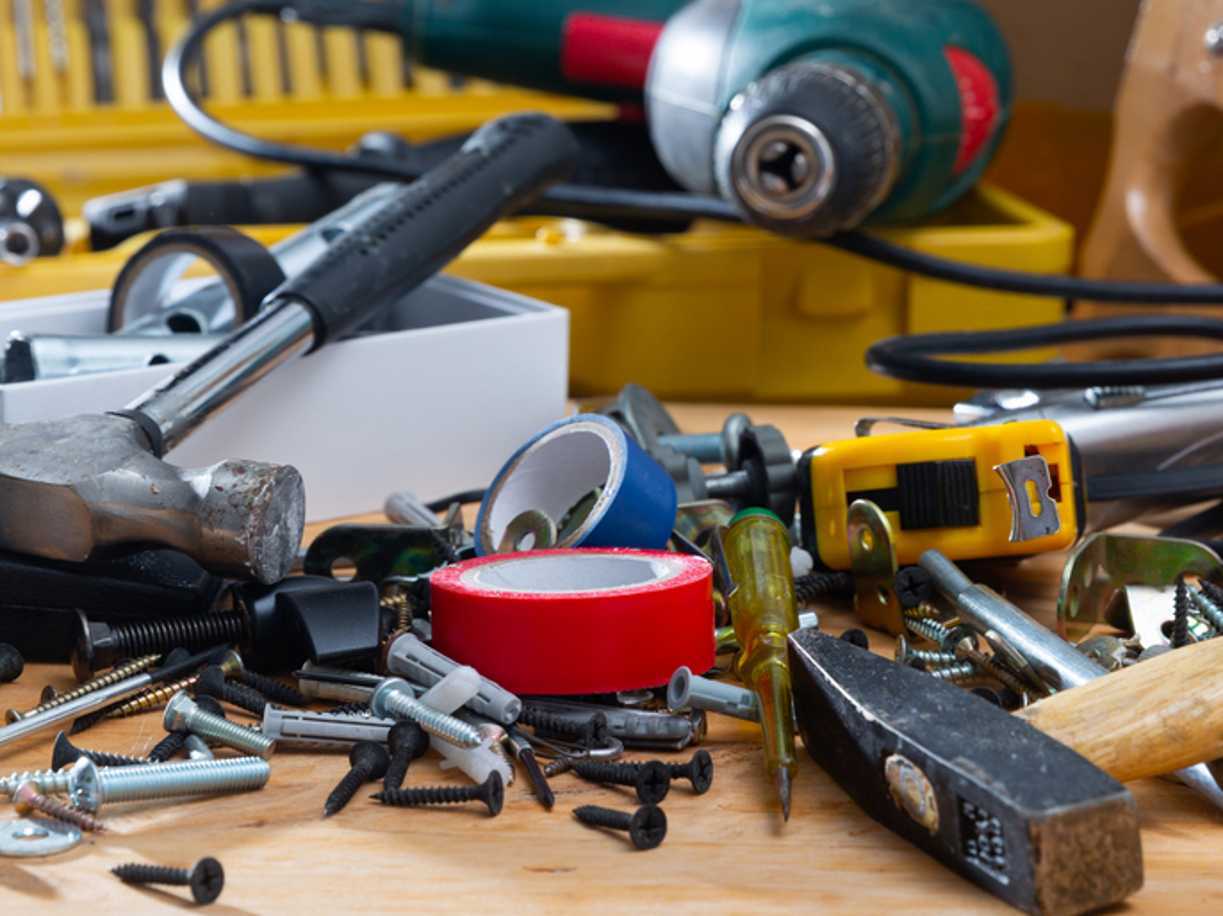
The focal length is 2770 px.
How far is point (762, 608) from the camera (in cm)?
64.2
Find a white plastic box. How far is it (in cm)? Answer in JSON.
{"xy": [300, 412], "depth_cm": 74.1}
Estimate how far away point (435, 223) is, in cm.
76.9
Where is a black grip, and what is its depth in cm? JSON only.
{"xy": [432, 221], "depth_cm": 76.9}
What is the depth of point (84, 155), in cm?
105.1
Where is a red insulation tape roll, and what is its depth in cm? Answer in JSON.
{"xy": [574, 619], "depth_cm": 61.6}
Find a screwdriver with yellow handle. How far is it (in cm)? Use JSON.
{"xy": [763, 631], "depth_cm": 63.5}
